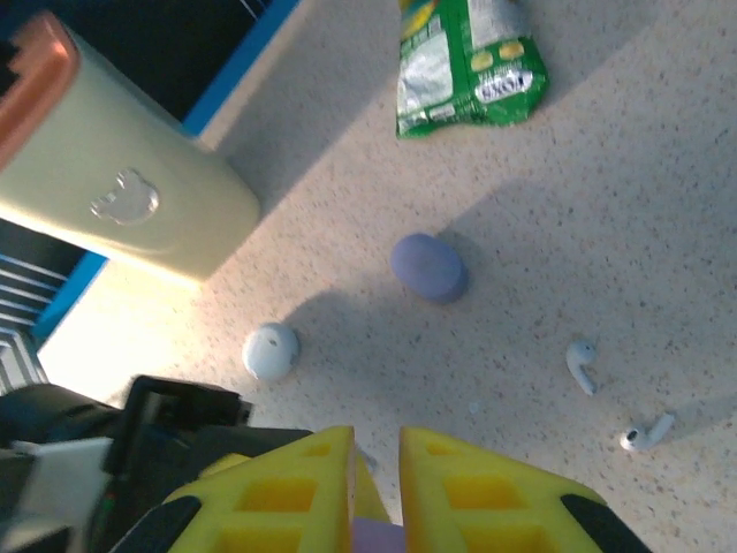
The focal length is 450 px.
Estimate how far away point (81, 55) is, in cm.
29.6
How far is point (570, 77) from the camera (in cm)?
35.4
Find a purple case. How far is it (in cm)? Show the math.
Pixel: (428, 267)
Edges: (397, 243), (463, 292)
Span in pixels = √((463 − 397)² + (292 − 243)²) = 82 px
Real span ≈ 6.0 cm
Depth = focal length × real span ÷ span in pixels = 450 × 6.0 ÷ 82 = 32.9 cm
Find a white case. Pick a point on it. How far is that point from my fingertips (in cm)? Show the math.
Where the fingertips would meet: at (376, 448), depth ≈ 9.3 cm
White case: at (271, 350), depth ≈ 36.5 cm
Ahead = object depth − fingertip depth = 36.5 − 9.3 = 27.2 cm
Right of the fingertips ≈ -8.1 cm
Down from the fingertips ≈ 2.2 cm
Straight-line distance = √(ahead² + right² + down²) = √(27.2² + (-8.1)² + 2.2²) = 28.5 cm
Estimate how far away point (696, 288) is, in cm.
26.8
